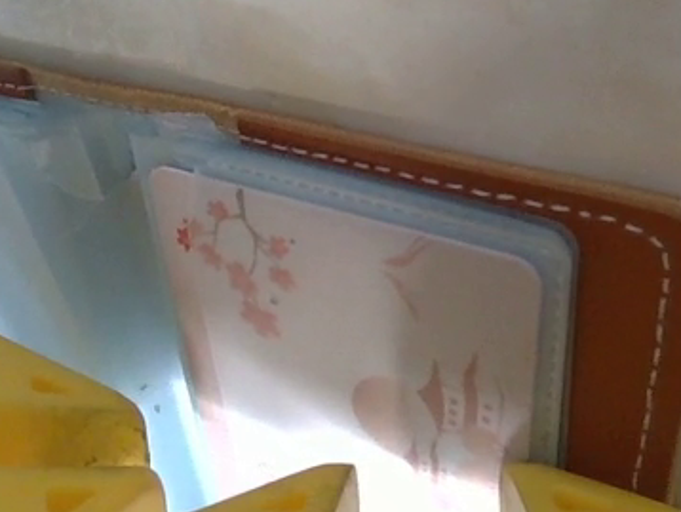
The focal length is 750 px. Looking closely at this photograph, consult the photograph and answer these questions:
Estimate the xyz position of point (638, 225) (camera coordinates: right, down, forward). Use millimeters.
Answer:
(29, -3, 70)

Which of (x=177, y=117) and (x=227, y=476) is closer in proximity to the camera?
(x=177, y=117)

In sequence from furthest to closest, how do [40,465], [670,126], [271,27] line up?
[40,465] → [271,27] → [670,126]

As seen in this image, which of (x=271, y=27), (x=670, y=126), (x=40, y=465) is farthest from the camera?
(x=40, y=465)

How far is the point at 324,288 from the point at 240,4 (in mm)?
36

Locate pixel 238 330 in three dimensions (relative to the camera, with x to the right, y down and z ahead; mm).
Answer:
(-14, 10, 110)

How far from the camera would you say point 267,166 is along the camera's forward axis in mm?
92

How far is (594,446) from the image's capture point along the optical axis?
0.282 ft

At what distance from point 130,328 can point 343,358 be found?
4.3 centimetres

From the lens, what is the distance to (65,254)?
4.86 inches

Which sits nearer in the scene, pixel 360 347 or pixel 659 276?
pixel 659 276

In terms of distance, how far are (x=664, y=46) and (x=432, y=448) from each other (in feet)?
0.194

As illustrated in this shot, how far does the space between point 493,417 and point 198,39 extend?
0.060 meters

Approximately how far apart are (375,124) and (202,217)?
30mm

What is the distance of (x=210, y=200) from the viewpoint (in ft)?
0.328

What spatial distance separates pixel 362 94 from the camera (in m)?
0.085

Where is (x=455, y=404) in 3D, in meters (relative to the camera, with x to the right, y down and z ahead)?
(0.014, 0.018, 0.092)

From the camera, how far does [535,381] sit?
0.083 meters

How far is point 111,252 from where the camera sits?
0.395 feet

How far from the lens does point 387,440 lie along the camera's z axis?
0.103m

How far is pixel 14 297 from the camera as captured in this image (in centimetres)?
13.9

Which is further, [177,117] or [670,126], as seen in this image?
[177,117]
